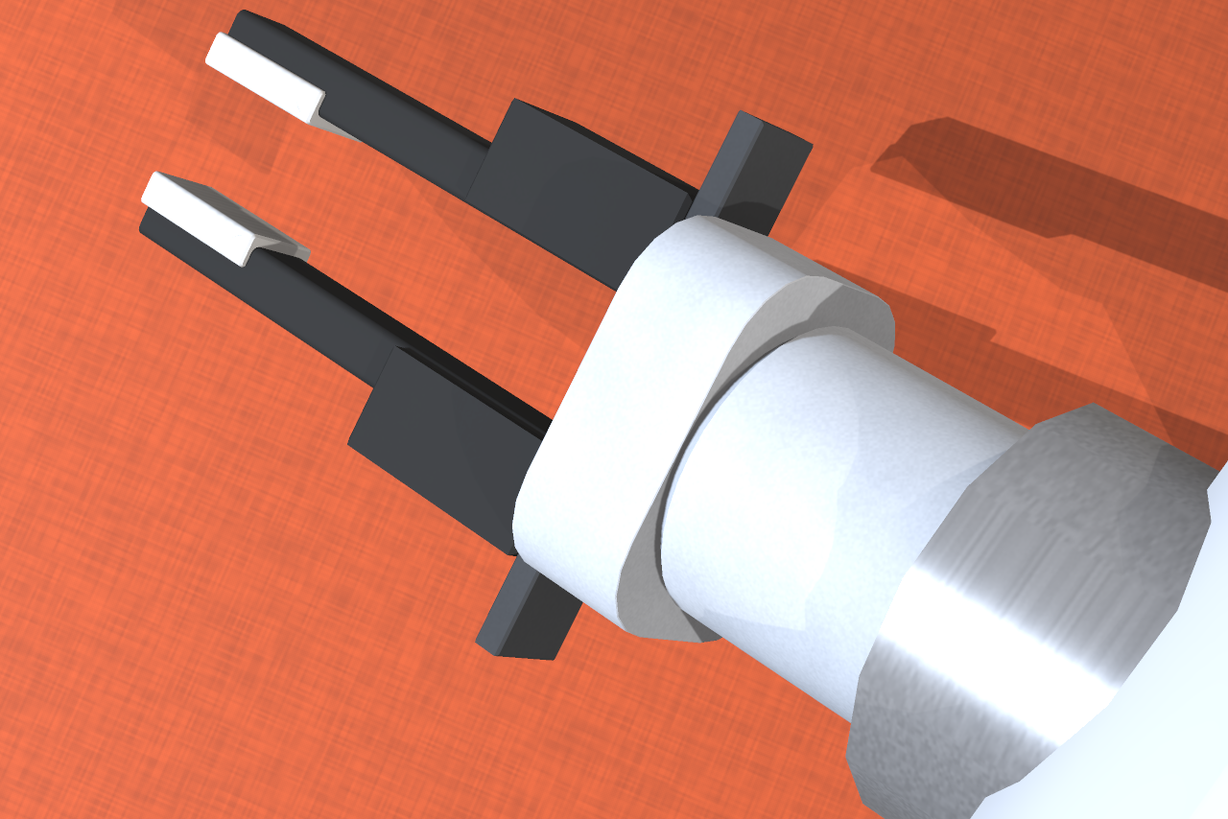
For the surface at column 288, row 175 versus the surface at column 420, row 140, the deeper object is the surface at column 288, row 175.
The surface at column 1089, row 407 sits 40 cm from the camera.
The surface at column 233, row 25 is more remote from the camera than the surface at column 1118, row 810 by 16 cm.
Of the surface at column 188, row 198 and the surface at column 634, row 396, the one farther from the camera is the surface at column 188, row 198.
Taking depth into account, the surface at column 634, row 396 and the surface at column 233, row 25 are 14 cm apart.
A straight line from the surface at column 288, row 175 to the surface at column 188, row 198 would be 15 cm long.
